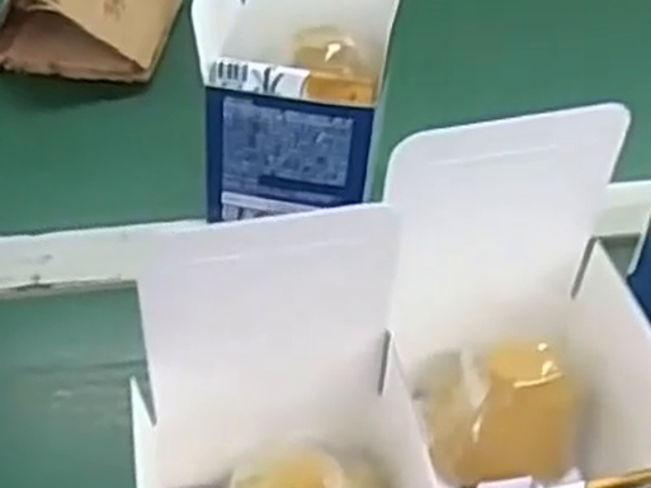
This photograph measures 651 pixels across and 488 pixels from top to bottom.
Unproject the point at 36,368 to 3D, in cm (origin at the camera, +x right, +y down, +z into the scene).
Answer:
(-15.3, 6.5, 50.7)

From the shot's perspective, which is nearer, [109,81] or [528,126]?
[528,126]

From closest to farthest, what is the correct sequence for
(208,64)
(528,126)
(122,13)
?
(528,126) < (208,64) < (122,13)

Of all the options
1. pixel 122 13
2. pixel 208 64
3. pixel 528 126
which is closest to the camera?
pixel 528 126

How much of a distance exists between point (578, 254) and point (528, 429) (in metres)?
0.066

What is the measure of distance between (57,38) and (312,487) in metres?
0.400

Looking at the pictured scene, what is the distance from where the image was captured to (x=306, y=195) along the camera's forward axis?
0.504 m

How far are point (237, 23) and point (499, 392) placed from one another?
0.829 ft

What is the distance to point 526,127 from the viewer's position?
1.075ft

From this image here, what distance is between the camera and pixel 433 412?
0.378 metres

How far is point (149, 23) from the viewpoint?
627 millimetres

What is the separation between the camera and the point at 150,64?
613 mm

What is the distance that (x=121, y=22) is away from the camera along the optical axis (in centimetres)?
60.9

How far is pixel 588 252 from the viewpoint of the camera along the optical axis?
0.372 metres

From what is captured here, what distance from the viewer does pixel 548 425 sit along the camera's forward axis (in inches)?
14.72

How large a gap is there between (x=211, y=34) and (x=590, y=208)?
0.681 feet

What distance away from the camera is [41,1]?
0.581 meters

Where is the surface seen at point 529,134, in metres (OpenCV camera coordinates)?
(0.064, -0.035, 0.328)

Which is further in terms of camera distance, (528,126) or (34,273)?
(34,273)

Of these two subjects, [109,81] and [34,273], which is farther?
[109,81]

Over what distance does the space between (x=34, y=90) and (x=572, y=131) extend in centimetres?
42.7

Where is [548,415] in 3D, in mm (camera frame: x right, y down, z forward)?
(80, 62, 372)

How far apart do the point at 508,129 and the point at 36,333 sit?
0.292m
